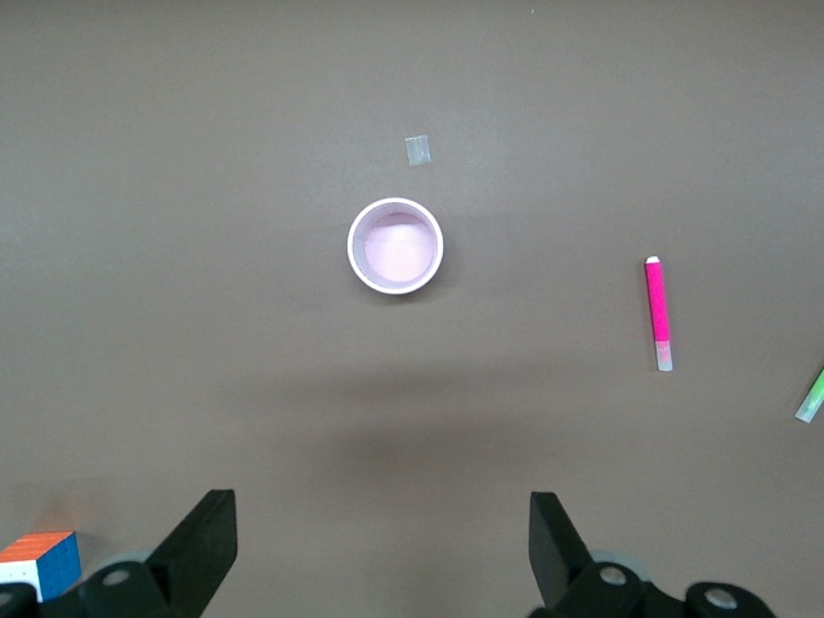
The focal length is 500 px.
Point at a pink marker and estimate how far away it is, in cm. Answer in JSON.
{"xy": [653, 267], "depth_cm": 55.6}
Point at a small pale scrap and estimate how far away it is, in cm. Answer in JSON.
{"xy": [419, 155], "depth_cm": 55.1}
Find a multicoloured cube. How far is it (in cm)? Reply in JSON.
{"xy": [44, 559], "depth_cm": 56.3}
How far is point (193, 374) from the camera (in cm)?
58.5
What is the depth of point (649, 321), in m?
0.571
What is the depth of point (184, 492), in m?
0.603
